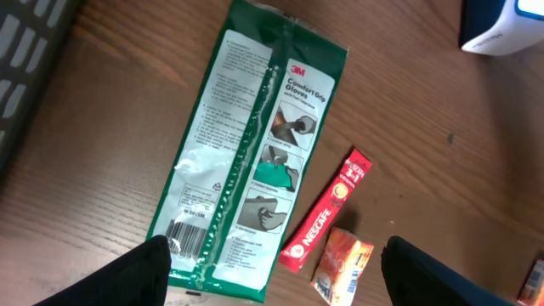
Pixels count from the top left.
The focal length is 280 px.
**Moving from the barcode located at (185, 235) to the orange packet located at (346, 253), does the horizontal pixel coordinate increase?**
yes

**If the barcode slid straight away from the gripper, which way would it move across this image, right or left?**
left

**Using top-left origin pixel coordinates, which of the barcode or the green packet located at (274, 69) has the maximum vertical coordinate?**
the barcode

